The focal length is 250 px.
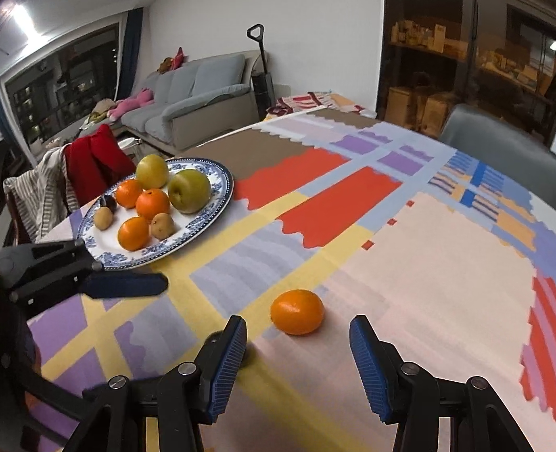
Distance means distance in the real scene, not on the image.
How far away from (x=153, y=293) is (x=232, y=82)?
7.265 feet

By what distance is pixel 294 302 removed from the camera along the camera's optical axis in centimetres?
15.0

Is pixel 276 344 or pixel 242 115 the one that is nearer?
pixel 276 344

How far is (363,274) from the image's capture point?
194 millimetres

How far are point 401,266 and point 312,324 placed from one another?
4.13 inches

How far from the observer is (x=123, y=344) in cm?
15.6

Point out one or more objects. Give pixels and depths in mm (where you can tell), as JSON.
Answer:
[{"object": "blue-patterned plate", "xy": [213, 214], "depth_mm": 247}, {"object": "sofa", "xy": [189, 101], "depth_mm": 1556}, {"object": "red garment", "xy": [88, 162]}]

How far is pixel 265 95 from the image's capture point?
174.2 cm

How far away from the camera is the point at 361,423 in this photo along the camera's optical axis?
108 millimetres

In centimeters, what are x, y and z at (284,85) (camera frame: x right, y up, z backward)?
(2.9, 115.2, -180.7)

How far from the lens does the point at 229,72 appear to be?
1860 mm

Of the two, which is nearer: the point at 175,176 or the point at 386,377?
the point at 386,377

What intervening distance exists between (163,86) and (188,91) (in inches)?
32.67

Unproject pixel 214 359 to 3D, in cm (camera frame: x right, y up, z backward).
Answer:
(-2.4, -4.8, -7.9)

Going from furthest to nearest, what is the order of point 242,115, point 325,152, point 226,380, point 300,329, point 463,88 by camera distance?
1. point 242,115
2. point 463,88
3. point 325,152
4. point 300,329
5. point 226,380

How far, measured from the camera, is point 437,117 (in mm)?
938

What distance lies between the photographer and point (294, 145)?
0.397 meters

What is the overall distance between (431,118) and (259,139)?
40.10 inches
